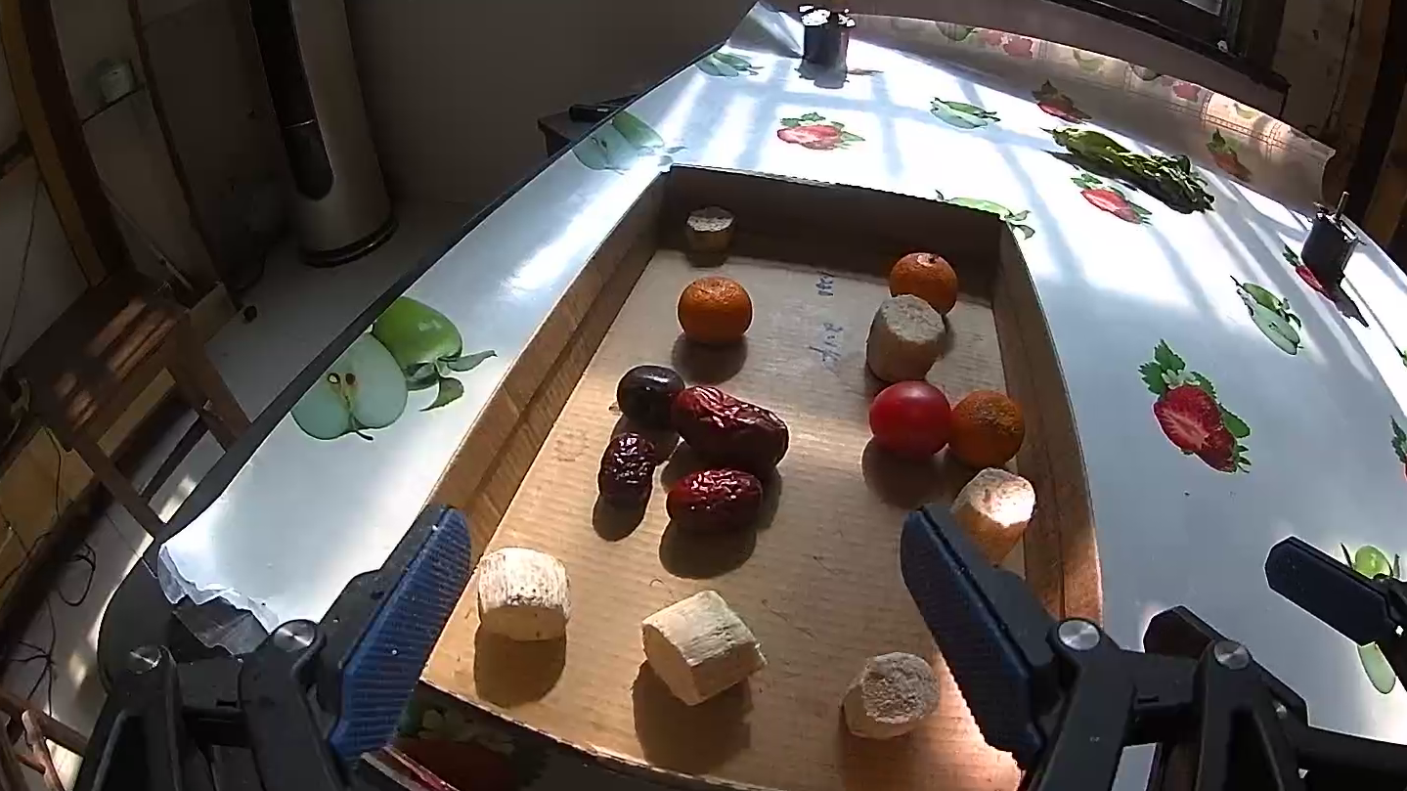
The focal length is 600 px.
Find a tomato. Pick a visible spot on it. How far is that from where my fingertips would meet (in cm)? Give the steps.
Where the fingertips would meet: at (685, 498), depth ≈ 13.1 cm
Tomato: at (909, 414), depth ≈ 21.1 cm
Ahead = object depth - fingertip depth = 21.1 - 13.1 = 8.0 cm
Right of the fingertips ≈ 8.3 cm
Down from the fingertips ≈ -0.8 cm
Total distance = sqrt(ahead^2 + right^2 + down^2) = sqrt(8.0^2 + 8.3^2 + (-0.8)^2) = 11.6 cm
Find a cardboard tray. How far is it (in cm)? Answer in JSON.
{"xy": [816, 586], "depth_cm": 18.5}
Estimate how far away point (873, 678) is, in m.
0.141
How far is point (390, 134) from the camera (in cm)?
181.3
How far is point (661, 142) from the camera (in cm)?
45.7
